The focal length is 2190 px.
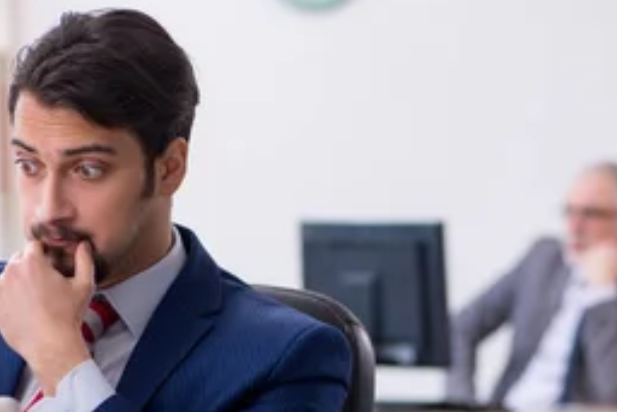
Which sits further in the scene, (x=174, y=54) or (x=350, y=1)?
(x=350, y=1)

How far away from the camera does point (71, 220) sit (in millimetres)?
2331

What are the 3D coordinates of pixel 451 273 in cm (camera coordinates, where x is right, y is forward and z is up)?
(41, 629, -19)

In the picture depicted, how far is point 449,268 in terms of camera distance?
627cm

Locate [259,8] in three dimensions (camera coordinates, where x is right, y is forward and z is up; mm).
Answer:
(-142, 6315, 568)

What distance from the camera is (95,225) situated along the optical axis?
234 centimetres

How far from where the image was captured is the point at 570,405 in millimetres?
5607

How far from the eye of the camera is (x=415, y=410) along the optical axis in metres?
5.05

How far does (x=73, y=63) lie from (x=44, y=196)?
143 mm

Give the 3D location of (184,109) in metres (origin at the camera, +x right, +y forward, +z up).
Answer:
(-0.14, 2.41, 0.11)

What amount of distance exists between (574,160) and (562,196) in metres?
0.11

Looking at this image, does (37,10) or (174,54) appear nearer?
(174,54)

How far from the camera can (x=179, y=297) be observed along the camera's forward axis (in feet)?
7.83

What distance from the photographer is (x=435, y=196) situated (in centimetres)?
625

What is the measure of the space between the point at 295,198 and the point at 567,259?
2.74 feet

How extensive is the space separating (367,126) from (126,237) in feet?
12.9

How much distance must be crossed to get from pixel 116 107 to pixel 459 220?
3.98 metres

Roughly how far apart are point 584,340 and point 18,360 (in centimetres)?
363

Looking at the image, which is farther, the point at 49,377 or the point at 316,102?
the point at 316,102

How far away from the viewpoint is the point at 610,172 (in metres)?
5.88

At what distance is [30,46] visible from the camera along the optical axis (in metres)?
2.36
